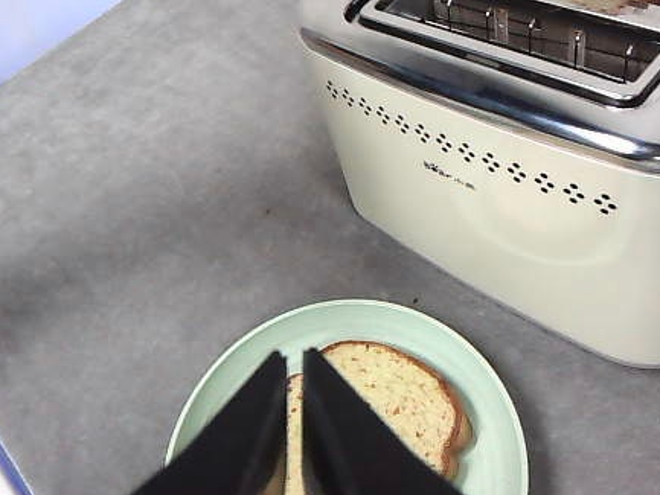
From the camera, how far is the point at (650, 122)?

10.5in

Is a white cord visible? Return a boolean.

false

